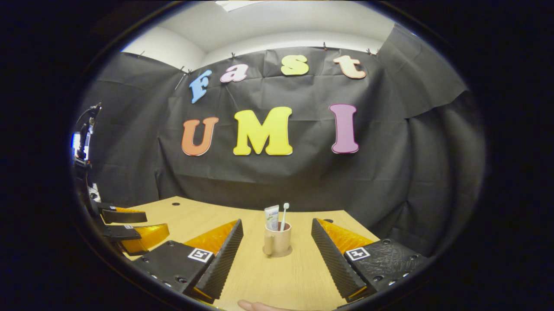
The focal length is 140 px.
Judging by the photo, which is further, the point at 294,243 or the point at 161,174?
the point at 161,174

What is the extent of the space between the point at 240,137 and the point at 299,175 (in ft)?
1.400

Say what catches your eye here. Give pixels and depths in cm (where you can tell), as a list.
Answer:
- table (285, 280)
- coaster (277, 255): 32.3 cm
- toothbrush (283, 221)

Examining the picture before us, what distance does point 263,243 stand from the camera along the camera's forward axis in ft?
1.286

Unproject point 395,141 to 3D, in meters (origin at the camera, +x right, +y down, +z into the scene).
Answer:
(0.668, -0.117, 0.570)

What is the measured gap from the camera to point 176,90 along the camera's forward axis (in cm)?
97.9

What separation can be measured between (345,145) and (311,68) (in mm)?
689

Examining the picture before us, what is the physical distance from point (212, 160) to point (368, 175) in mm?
922

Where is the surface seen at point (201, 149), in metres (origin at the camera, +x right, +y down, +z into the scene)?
(-0.516, -0.073, 0.839)

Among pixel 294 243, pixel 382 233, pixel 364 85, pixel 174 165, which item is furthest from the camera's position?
pixel 174 165

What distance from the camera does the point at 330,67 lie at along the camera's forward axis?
75.9cm

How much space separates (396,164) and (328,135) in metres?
0.445

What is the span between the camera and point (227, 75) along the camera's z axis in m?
0.921

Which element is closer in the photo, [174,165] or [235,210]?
[235,210]

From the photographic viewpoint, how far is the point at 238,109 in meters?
0.839

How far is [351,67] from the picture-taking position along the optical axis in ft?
2.286

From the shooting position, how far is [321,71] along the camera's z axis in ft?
2.529

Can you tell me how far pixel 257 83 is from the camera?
2.779ft
